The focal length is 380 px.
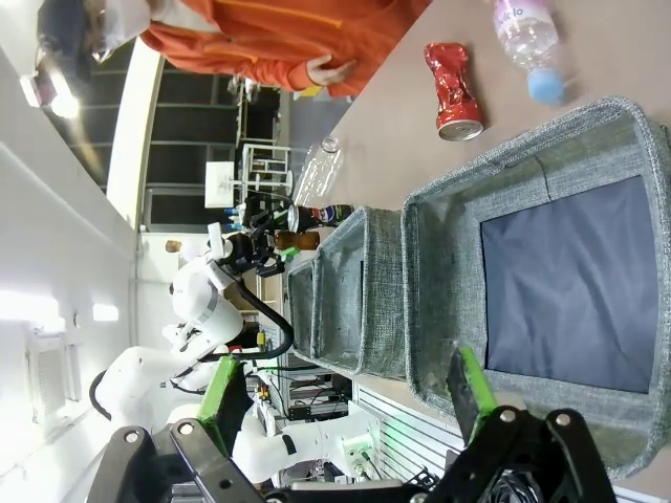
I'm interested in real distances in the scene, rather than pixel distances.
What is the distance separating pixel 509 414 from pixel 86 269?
13.356ft

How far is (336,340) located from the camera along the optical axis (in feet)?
2.330

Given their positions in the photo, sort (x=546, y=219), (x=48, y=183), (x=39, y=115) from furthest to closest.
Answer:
(x=48, y=183)
(x=39, y=115)
(x=546, y=219)

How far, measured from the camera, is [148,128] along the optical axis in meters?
5.031

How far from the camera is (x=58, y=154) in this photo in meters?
2.535

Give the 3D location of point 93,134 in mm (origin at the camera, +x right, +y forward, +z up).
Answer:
(-3344, 4295, 1723)

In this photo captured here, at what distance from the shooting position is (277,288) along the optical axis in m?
2.365

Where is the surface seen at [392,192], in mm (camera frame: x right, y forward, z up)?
(91, 611, 110)

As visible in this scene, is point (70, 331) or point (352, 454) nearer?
point (352, 454)

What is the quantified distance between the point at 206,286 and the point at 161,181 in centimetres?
516.9

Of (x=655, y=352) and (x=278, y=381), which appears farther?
(x=278, y=381)

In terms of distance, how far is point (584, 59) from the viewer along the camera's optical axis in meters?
0.244

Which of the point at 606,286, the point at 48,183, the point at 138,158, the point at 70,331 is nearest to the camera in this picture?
the point at 606,286

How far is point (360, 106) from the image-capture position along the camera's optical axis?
0.744m

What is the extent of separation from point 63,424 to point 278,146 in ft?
14.292

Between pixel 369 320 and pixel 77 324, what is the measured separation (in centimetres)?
347.2

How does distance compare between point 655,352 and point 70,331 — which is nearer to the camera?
point 655,352

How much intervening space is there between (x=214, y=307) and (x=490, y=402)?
0.737 meters

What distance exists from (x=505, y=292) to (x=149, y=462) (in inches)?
13.84

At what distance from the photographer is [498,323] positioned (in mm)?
367

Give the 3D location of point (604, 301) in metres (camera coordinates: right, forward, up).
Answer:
(0.210, 0.245, -0.033)

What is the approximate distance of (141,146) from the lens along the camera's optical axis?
189.81 inches

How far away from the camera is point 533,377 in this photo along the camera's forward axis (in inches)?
12.39
